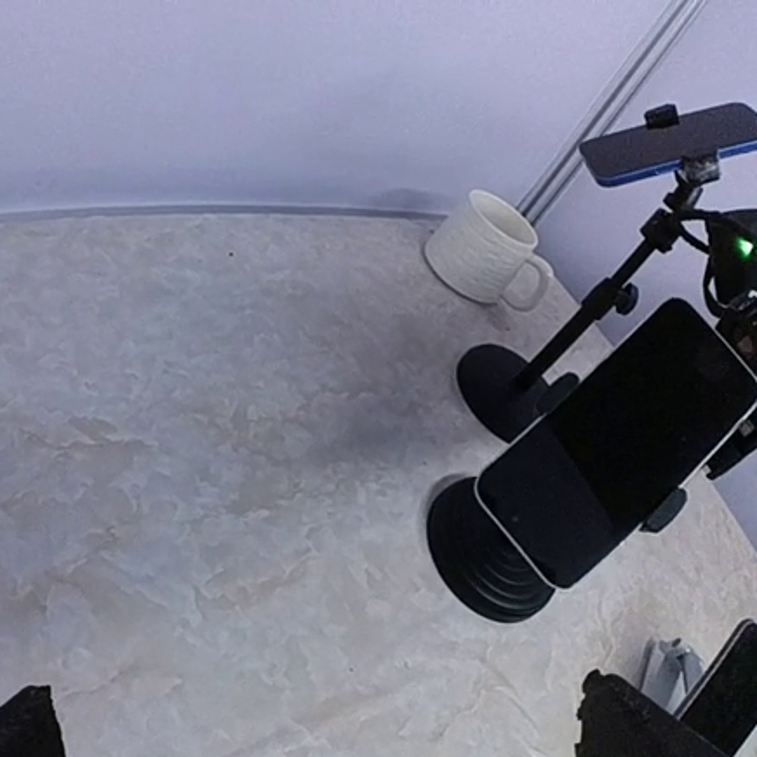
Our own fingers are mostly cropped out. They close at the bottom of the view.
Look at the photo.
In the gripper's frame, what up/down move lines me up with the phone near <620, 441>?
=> down 3.8 cm
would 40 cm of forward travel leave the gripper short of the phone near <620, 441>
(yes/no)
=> no
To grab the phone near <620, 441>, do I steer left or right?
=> right
